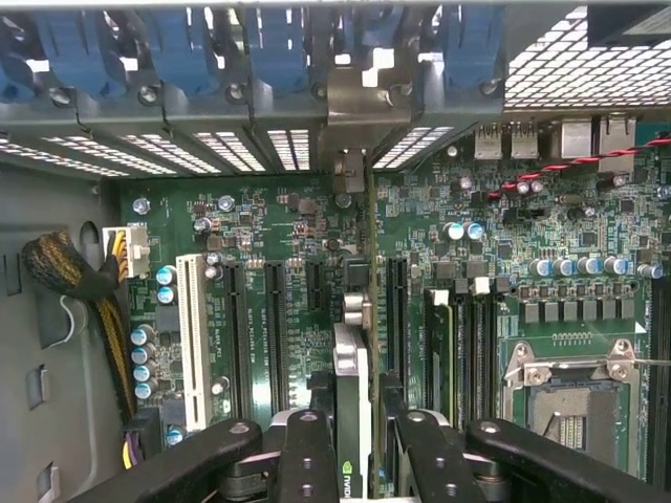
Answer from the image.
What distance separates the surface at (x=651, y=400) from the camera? 22.6 cm
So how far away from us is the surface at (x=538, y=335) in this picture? 22.0 cm
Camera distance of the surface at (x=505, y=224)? 21.6 cm
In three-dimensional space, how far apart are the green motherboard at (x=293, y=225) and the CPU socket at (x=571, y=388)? 17.3 cm
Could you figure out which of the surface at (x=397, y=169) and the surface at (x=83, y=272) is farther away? the surface at (x=397, y=169)
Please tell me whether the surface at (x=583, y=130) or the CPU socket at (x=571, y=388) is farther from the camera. the CPU socket at (x=571, y=388)
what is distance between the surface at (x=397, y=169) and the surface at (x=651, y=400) 19.0 cm
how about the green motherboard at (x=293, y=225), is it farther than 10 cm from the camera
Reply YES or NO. YES
